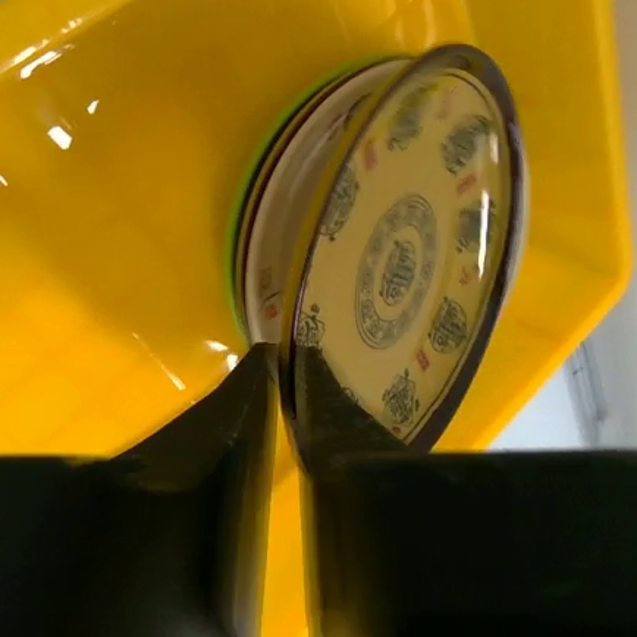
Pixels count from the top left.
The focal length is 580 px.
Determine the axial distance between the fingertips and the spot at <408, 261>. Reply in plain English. For the fingertips to be even with the spot at <408, 261>, the arm must advance 6.7 centimeters.
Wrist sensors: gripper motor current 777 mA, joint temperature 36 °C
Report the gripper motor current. 777 mA
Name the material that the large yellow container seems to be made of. Glossy plastic
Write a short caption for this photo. A dark gripper reaches for a patterned, dark-rimmed dish among stacked dishes in a yellow bin.
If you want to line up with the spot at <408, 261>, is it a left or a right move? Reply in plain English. From the hand's current position, the spot at <408, 261> is to the right.
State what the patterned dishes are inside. A yellow bin
